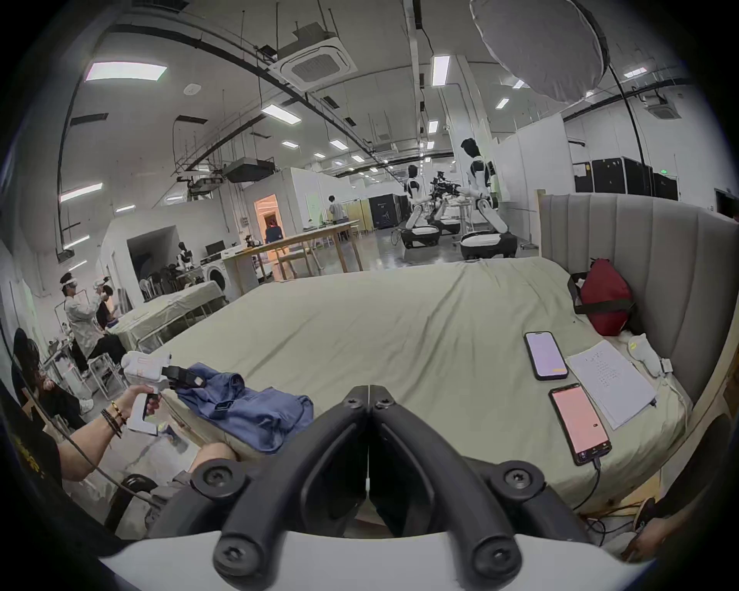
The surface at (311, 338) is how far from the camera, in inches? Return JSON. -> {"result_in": 27.2}
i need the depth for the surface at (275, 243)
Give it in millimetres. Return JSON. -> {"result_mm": 2210}
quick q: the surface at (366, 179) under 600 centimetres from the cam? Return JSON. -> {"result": false}
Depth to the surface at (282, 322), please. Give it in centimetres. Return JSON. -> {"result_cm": 85.0}
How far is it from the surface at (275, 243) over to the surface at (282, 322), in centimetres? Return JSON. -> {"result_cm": 166.6}
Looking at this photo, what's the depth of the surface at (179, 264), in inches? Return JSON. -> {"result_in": 176.4}
